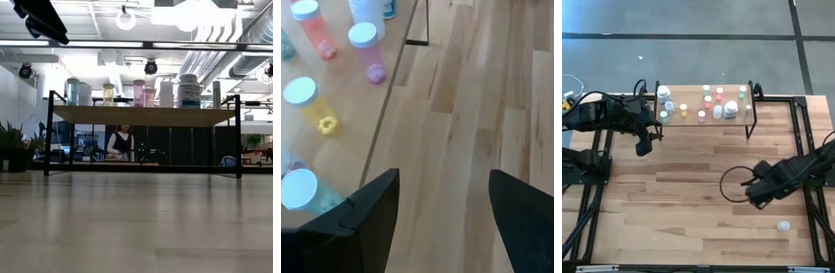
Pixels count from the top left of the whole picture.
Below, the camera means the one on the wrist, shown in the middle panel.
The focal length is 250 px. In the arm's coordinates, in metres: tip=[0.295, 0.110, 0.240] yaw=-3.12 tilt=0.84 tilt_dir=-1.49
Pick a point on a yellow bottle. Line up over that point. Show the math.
Yellow bottle: pixel (302, 92)
Spot straight below the gripper: (446, 240)
Error right in the picture ≈ -0.112 m
Error up in the picture ≈ 0.089 m
Picture right, in the arm's axes = (cos(yaw), sin(yaw)) = (cos(-3.12), sin(-3.12)) = (-1.000, -0.022)
Picture up, in the arm's axes = (-sin(yaw), cos(yaw)) = (0.022, -1.000)
Move = error right * picture right + error up * picture up = -0.112 * (-1.000, -0.022) + 0.089 * (0.022, -1.000) = (0.114, -0.087) m
Goal = tip + move = (0.295, 0.110) + (0.114, -0.087) = (0.409, 0.023) m
Length of the move = sqrt(0.114^2 + (-0.087)^2) = 0.143 m
Lined up before moving (within 0.02 m)? 0.143 >= 0.02, so no
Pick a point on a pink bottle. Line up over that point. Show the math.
Pink bottle: pixel (364, 39)
Spot straight below the gripper: (446, 240)
Error right in the picture ≈ -0.069 m
Error up in the picture ≈ 0.148 m
Picture right, in the arm's axes = (cos(yaw), sin(yaw)) = (cos(-3.12), sin(-3.12)) = (-1.000, -0.022)
Picture up, in the arm's axes = (-sin(yaw), cos(yaw)) = (0.022, -1.000)
Move = error right * picture right + error up * picture up = -0.069 * (-1.000, -0.022) + 0.148 * (0.022, -1.000) = (0.072, -0.146) m
Goal = tip + move = (0.295, 0.110) + (0.072, -0.146) = (0.367, -0.036) m
Length of the move = sqrt(0.072^2 + (-0.146)^2) = 0.163 m
Lined up before moving (within 0.02 m)? 0.163 >= 0.02, so no
